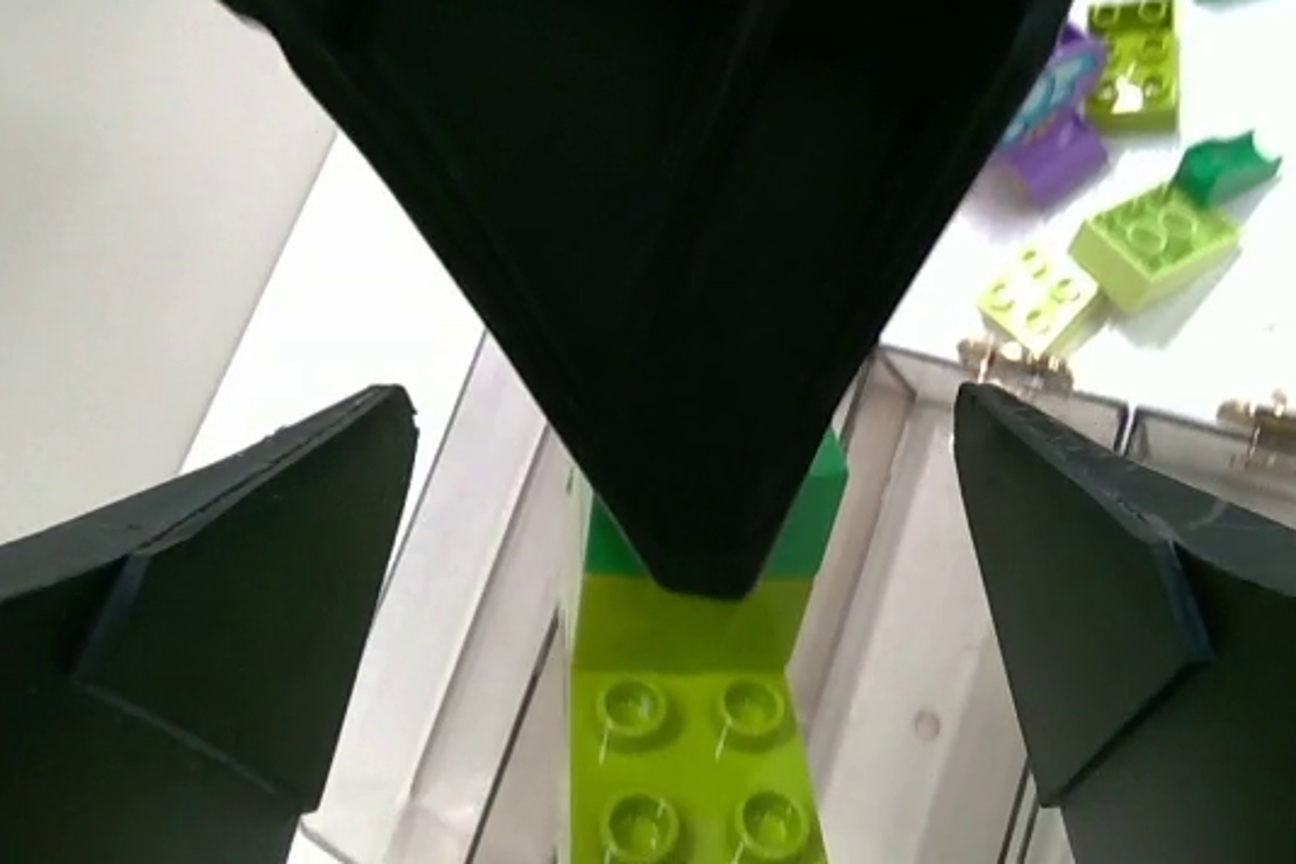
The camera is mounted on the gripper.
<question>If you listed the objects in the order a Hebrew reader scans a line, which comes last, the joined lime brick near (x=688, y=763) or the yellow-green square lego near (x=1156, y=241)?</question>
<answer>The joined lime brick</answer>
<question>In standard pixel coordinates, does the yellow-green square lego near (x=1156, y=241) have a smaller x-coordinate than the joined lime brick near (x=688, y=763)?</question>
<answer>No</answer>
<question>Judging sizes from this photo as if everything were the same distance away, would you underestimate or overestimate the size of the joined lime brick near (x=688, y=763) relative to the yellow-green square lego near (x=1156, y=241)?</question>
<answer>Overestimate</answer>
